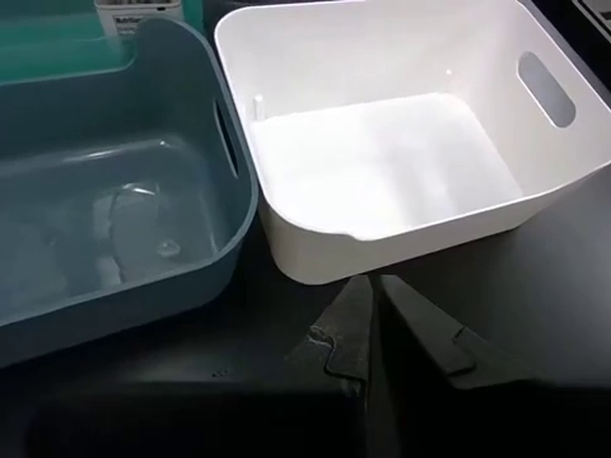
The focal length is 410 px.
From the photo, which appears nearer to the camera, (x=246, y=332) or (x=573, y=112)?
(x=246, y=332)

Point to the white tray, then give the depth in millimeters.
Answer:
[382, 166], 277 millimeters

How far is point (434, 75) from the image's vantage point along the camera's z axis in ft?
0.98

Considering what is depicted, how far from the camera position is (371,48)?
0.858 ft

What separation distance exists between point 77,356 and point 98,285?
0.117ft

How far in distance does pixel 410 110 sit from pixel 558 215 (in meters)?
0.13

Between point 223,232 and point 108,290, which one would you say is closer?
point 108,290

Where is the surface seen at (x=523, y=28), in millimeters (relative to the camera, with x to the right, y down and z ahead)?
(138, -127, 248)

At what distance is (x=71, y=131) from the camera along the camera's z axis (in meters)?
0.25

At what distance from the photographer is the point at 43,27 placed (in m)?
0.31

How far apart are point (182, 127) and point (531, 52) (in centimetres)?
22.4

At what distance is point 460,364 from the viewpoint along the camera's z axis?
61mm

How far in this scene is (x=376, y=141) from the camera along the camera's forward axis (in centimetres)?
28.6

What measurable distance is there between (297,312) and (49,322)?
114 millimetres

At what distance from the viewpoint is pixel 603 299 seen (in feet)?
0.81

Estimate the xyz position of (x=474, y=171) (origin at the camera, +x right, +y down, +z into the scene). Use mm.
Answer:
(119, -41, 281)

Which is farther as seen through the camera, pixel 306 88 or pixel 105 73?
pixel 306 88

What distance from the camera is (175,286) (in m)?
0.16
